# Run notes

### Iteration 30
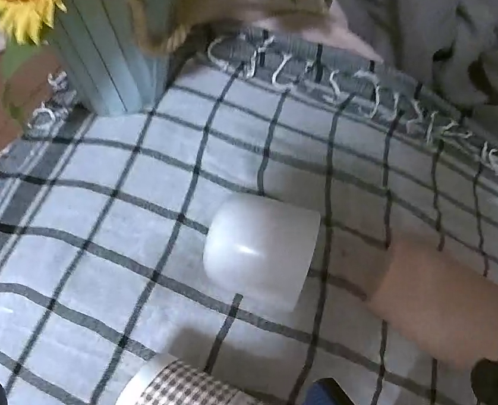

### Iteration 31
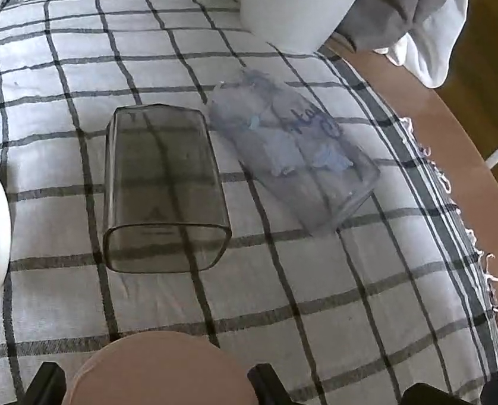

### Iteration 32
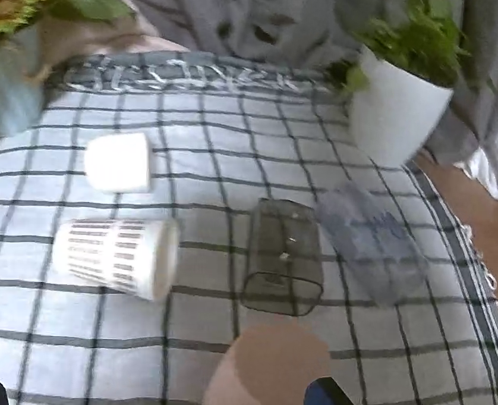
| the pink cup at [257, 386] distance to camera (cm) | 16.9 |
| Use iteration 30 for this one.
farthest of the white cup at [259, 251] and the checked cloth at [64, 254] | checked cloth |
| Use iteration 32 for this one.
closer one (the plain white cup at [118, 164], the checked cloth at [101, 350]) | checked cloth |
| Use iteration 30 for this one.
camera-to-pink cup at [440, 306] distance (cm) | 21.6 |
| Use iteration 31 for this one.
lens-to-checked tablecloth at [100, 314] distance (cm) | 18.7 |
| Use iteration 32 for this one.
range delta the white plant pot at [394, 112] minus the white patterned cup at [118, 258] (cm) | 20.2 |
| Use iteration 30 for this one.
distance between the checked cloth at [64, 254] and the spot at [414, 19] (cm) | 40.8 |
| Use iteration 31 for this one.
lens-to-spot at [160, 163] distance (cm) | 19.3 |
